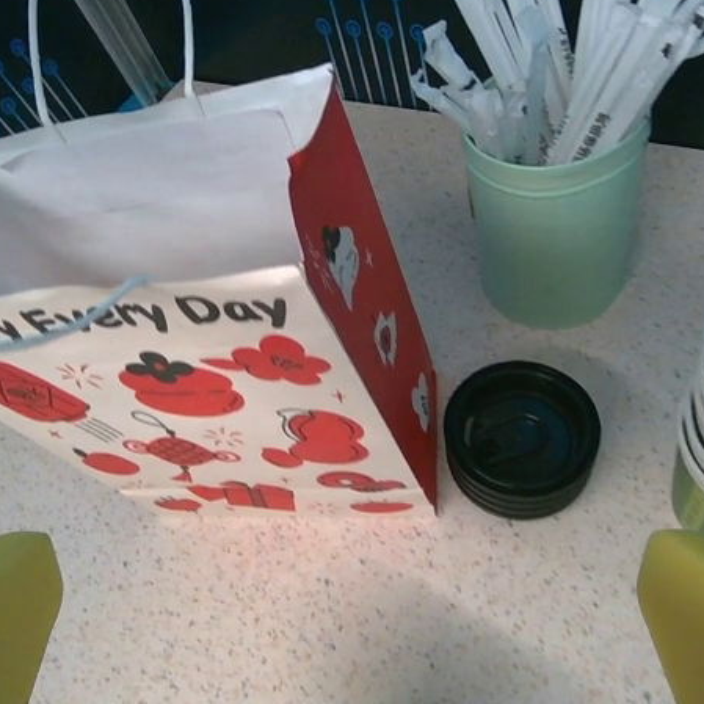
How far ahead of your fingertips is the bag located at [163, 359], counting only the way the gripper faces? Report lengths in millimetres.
162
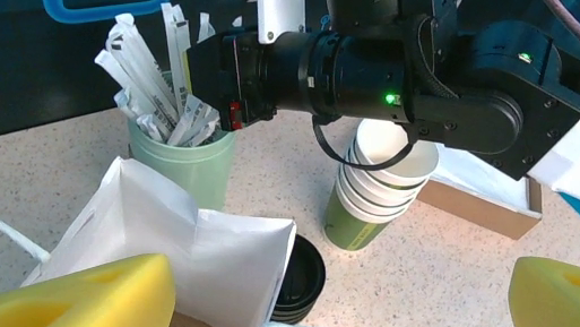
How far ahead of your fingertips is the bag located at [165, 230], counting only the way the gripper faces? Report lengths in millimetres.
131
